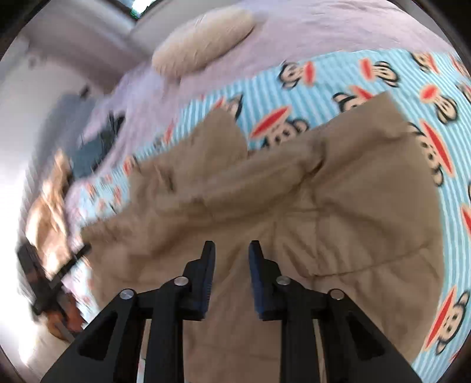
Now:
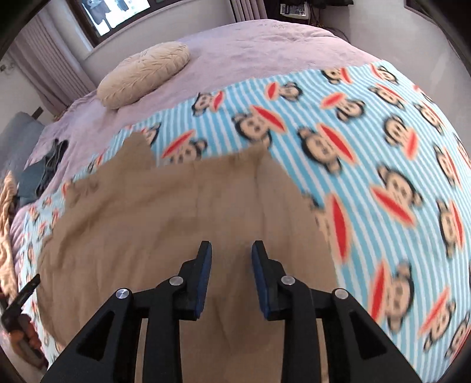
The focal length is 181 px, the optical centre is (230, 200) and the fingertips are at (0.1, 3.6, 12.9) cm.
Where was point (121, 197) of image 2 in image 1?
[206, 183]
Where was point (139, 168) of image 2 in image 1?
[229, 150]
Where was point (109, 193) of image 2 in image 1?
[188, 178]
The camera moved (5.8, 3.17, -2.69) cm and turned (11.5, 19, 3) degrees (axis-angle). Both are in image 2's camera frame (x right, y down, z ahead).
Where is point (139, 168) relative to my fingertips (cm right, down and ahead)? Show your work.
In image 1: (229, 150)
Lens distortion: too large to triangulate
Depth by eye ≈ 21.1 cm
Right of the camera ≈ -11.7 cm
Down from the camera ≈ -4.2 cm
From the fingertips = (right, down, depth) − fingertips = (-11.7, -4.2, 21.1) − (0.1, 3.6, 12.9) = (-11.8, -7.8, 8.2) cm
Between the fingers? no
